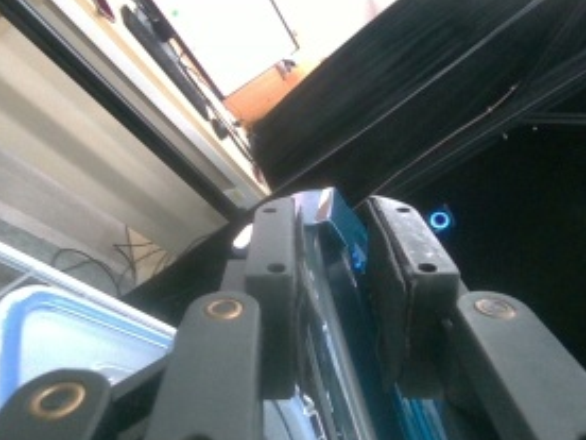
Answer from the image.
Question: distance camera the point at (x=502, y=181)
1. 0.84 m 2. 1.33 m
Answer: 2

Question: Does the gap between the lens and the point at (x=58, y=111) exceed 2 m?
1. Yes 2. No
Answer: 2

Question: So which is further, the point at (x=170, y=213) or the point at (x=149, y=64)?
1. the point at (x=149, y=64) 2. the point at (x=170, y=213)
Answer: 2

